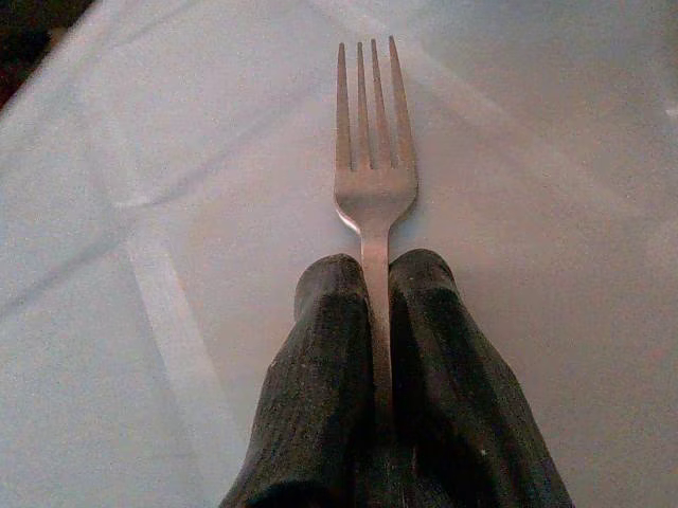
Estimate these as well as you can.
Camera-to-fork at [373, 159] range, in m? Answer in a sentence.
That's 0.123 m.
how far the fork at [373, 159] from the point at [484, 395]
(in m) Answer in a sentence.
It comes to 0.079 m.
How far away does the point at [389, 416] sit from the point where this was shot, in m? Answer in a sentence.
The depth is 0.077 m.
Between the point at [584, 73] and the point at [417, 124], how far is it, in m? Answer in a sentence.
I'd say 0.051 m.
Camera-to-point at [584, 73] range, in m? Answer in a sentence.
The depth is 0.125 m.
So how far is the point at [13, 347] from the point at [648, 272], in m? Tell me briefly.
~0.158 m
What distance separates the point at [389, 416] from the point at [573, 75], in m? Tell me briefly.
About 0.112 m apart.
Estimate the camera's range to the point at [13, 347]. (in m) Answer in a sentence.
I'd estimate 0.113 m.
